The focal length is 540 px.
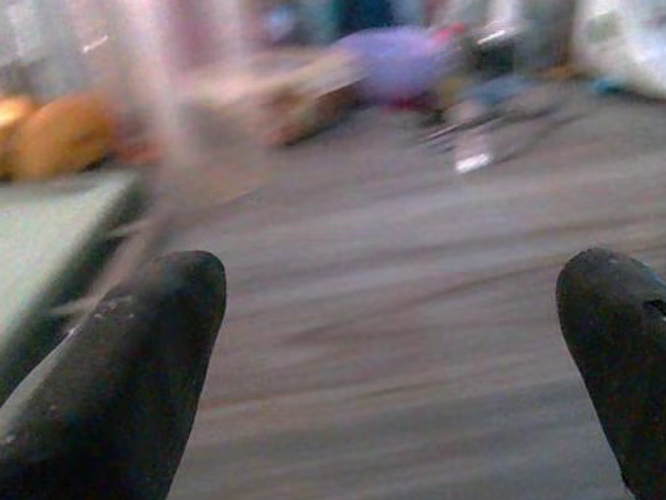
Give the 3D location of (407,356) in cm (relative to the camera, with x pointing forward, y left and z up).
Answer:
(23.8, -3.3, -4.8)

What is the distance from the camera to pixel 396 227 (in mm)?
343

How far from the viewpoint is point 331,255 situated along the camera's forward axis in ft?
1.056

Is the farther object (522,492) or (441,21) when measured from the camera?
(441,21)

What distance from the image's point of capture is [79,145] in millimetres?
477

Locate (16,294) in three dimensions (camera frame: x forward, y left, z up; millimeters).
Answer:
(283, 163, -23)

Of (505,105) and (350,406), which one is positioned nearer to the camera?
(350,406)

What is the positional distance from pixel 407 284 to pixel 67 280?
18.5 cm

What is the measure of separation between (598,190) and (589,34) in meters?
0.310

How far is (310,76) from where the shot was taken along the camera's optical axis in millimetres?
476

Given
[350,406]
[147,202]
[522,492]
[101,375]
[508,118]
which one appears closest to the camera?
[101,375]

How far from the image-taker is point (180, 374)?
8.0cm

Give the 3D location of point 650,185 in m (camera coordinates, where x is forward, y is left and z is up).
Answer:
(0.358, -0.221, 0.045)

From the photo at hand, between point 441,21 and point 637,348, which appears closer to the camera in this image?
point 637,348

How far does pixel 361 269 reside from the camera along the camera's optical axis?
0.995ft

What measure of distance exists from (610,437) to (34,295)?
11.00 inches

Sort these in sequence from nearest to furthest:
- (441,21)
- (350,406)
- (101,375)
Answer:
(101,375) → (350,406) → (441,21)

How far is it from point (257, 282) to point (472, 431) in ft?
0.491

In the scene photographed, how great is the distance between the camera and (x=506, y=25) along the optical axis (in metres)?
0.614

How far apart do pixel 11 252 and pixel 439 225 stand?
0.260m

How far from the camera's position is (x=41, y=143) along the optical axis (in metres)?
0.456

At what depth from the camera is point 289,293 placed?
0.292 metres

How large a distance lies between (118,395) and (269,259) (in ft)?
0.866
